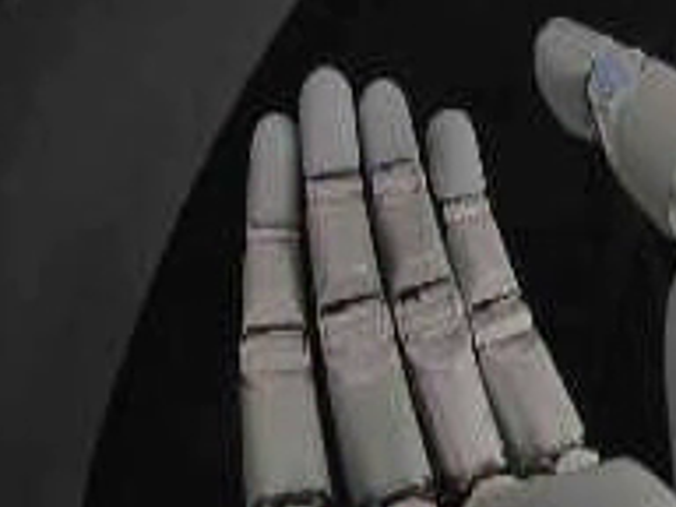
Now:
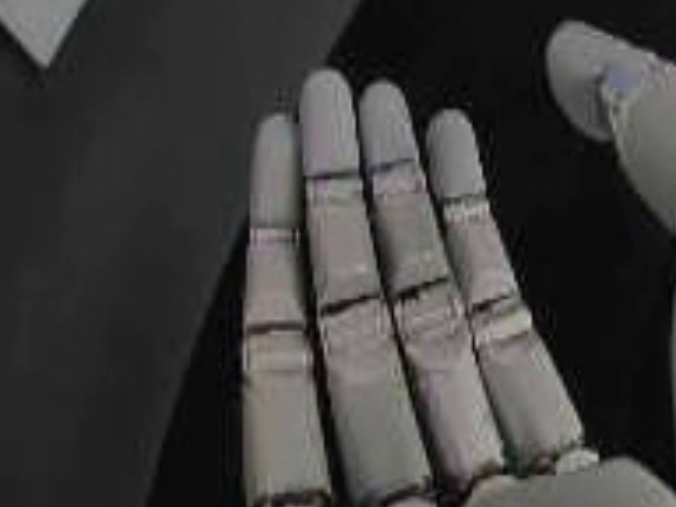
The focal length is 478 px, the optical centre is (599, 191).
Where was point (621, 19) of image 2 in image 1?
[600, 3]
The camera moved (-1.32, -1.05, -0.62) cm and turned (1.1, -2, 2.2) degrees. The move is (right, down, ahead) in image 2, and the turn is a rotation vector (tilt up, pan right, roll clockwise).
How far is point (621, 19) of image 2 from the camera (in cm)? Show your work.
Same point in image 1: (600, 3)
Lens distortion: too large to triangulate
Depth by eye ≈ 77.8 cm
